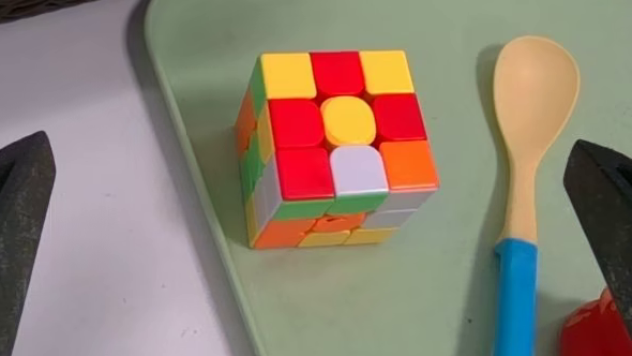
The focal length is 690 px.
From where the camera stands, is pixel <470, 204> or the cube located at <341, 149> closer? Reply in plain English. Should be the cube located at <341, 149>.
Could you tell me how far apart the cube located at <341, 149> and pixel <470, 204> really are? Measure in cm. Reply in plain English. Straight line: 9.3 centimeters.
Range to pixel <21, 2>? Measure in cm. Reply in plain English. About 27.1 centimeters from the camera.
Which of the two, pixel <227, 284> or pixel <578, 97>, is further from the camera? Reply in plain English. Pixel <578, 97>, by depth.
